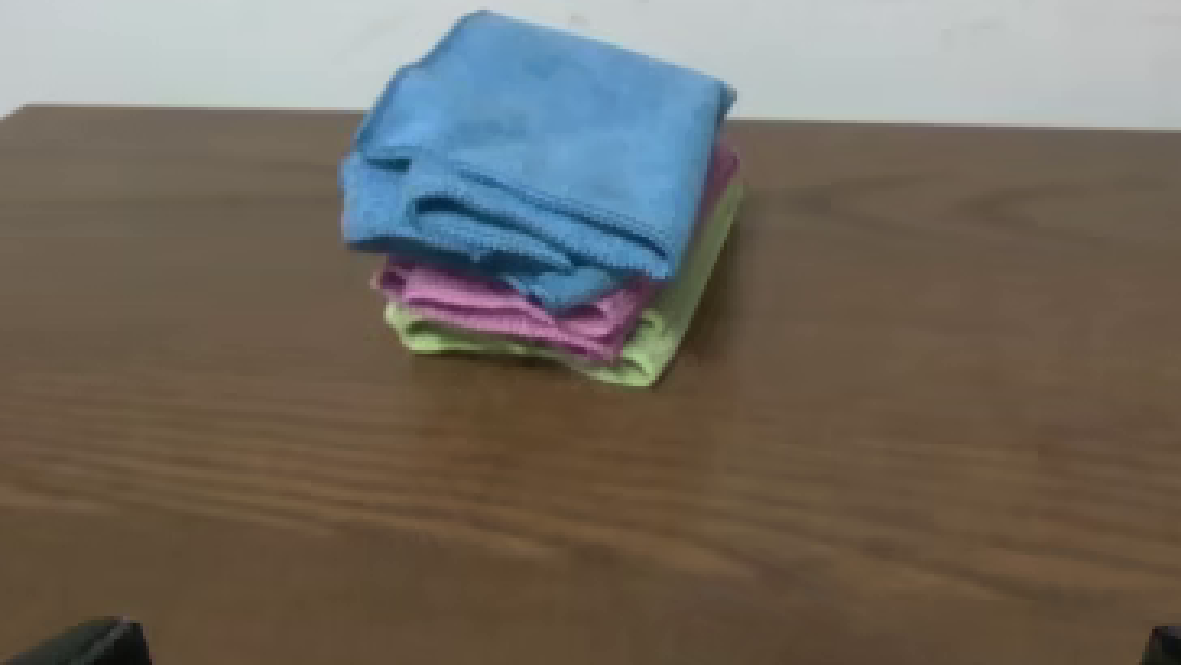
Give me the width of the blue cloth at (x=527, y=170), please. 12.8cm.
